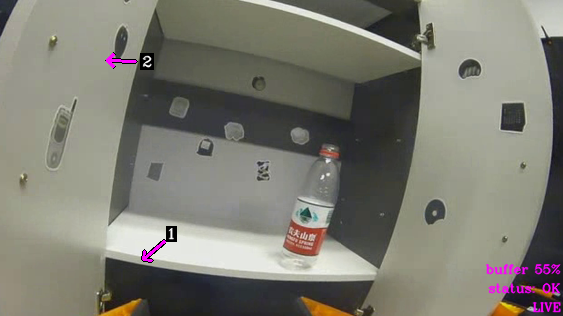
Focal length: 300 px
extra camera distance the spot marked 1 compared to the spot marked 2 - 11.8 cm
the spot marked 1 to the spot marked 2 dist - 29.0 cm
